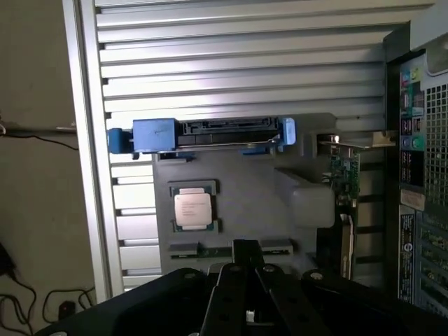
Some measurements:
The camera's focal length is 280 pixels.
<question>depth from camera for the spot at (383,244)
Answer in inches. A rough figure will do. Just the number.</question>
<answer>13</answer>
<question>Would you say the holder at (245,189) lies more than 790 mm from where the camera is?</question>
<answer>no</answer>
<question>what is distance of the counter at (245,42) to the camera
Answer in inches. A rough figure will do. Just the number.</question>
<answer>12</answer>
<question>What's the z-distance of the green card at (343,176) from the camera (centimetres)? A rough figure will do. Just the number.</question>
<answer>27</answer>
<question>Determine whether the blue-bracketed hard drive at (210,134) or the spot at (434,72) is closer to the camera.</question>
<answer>blue-bracketed hard drive at (210,134)</answer>
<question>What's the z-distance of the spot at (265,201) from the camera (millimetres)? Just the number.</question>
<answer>328</answer>
